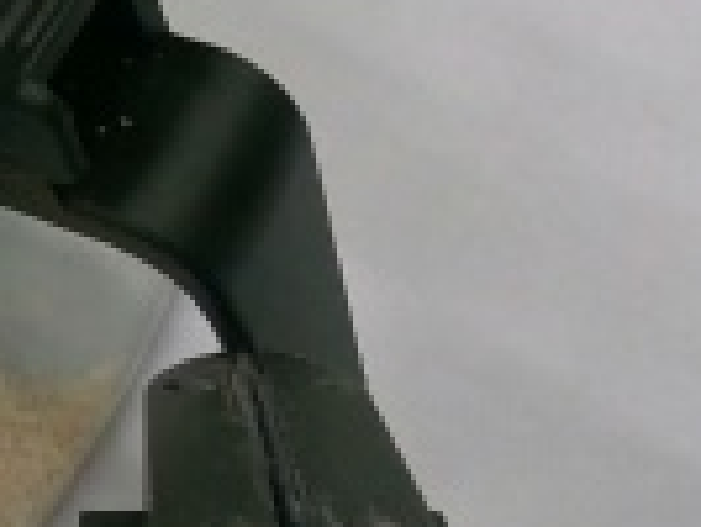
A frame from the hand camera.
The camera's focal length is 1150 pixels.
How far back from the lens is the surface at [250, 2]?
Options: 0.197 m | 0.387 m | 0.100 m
0.197 m
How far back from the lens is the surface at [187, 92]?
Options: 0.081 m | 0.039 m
0.081 m
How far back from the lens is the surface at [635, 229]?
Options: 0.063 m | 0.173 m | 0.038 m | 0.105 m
0.173 m
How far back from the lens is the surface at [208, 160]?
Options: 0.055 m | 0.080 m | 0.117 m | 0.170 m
0.080 m
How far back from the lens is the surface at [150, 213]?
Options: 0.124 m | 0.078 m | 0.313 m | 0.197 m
0.078 m
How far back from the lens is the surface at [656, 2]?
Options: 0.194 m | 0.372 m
0.194 m
